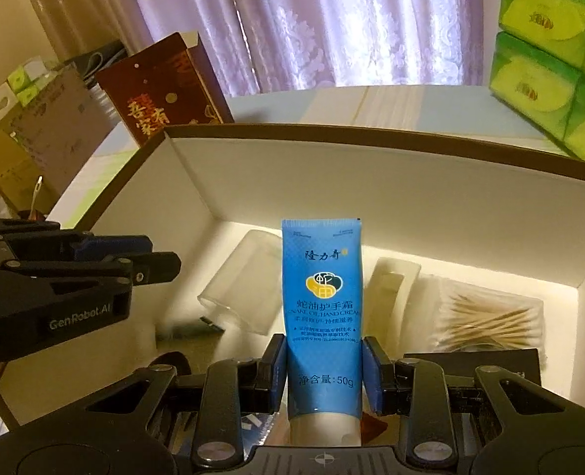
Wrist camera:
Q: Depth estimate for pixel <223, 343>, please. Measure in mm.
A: 275 mm
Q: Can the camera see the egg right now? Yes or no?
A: no
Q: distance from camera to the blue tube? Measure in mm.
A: 138 mm
